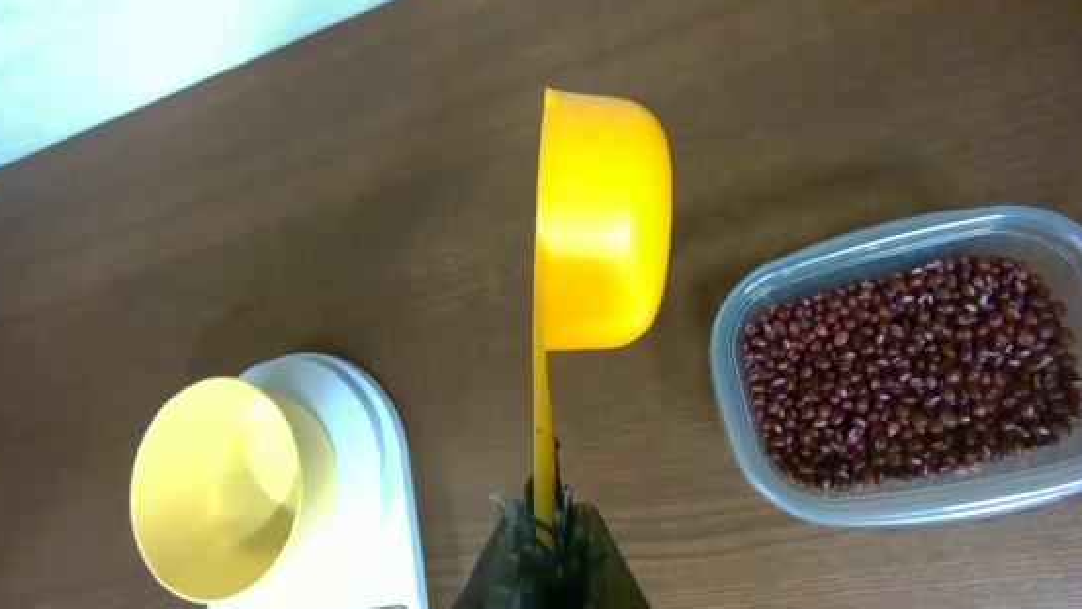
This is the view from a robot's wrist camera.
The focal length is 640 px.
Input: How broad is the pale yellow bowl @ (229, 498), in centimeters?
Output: Somewhere near 12.2 cm.
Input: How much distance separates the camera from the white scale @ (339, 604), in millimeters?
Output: The white scale @ (339, 604) sits about 376 mm away.
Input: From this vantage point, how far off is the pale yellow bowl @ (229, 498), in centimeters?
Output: Approximately 39.3 cm.
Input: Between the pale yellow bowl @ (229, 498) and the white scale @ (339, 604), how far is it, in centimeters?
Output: Approximately 9.6 cm.
